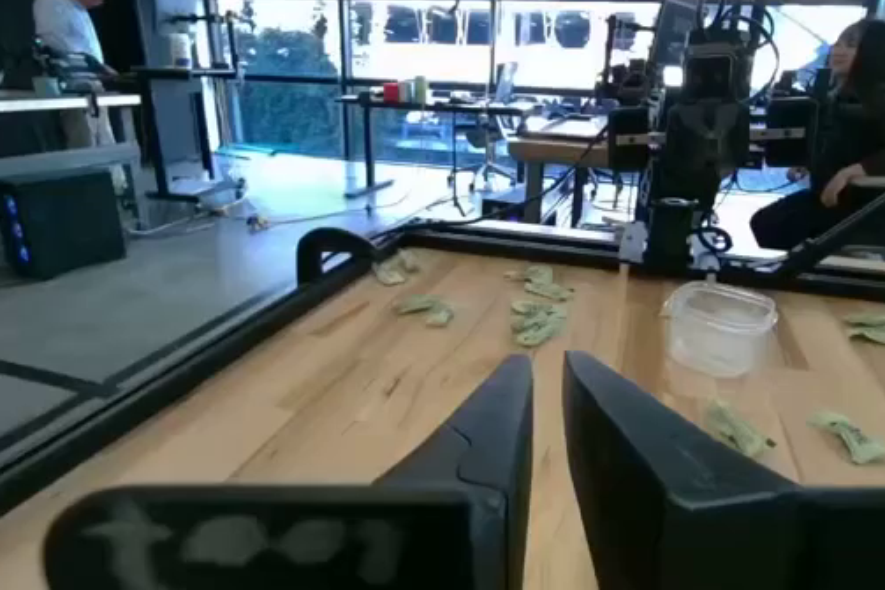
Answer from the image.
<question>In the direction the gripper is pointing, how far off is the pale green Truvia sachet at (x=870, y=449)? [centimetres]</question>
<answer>About 23.6 centimetres, forward only.</answer>
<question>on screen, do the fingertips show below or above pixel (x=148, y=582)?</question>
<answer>The fingertips appear above pixel (x=148, y=582) in the picture.</answer>
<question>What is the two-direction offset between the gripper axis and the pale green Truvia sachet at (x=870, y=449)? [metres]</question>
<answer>It's 0.249 metres to the right and 0.192 metres down.</answer>
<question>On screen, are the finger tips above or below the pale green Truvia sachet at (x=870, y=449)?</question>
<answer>The finger tips appear above the pale green Truvia sachet at (x=870, y=449) in the image.</answer>
